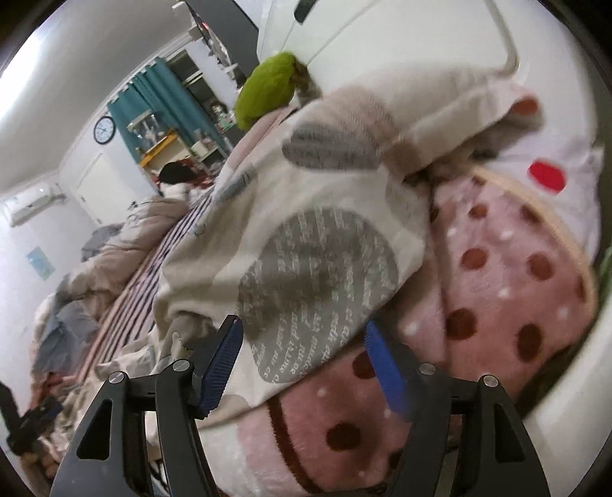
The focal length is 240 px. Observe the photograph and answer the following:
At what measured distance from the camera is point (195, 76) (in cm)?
212.8

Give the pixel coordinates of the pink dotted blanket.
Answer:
(508, 275)

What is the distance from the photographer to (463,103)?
13.8cm

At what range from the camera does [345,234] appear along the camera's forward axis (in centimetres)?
12.5

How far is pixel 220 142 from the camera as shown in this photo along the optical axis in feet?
8.261

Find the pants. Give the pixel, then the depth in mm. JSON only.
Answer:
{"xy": [317, 237], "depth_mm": 129}

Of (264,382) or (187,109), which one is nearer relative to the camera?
(264,382)

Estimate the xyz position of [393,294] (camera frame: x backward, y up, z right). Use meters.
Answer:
(-0.116, -0.019, 0.047)

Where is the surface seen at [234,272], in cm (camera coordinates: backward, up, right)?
(-14.7, -0.9, -4.4)

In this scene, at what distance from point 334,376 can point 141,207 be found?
1.370 meters

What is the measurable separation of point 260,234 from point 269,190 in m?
0.028

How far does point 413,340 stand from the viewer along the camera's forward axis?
0.352 ft

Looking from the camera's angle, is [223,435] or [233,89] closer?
[223,435]

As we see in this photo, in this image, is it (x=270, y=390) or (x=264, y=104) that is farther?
(x=264, y=104)

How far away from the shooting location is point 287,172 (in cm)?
13.9

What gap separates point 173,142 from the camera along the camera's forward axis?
2.320 metres

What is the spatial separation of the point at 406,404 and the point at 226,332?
7.7 cm

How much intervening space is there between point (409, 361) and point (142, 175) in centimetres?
355.0

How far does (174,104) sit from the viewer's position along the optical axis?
6.987 feet
